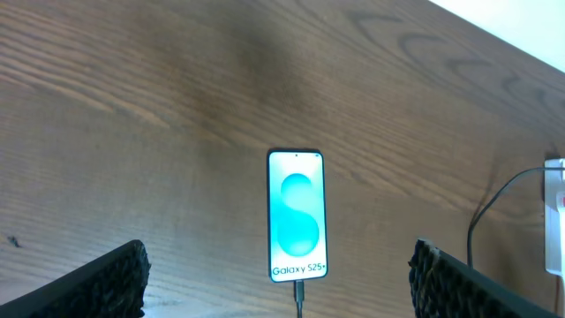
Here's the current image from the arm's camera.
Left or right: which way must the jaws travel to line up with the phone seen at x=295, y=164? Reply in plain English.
The side of the gripper that the phone is on is the right.
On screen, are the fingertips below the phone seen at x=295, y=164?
Yes.
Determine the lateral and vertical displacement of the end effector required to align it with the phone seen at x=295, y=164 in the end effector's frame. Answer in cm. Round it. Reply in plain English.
To line the gripper up with the phone seen at x=295, y=164 in its own frame, it should move 1 centimetre to the right and 9 centimetres down.
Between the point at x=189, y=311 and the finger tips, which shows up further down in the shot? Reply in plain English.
In the shot, the point at x=189, y=311 appears further down.
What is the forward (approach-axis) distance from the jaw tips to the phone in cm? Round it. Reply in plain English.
Only counting the approach direction, the phone is forward of the fingertip plane by 25 centimetres.
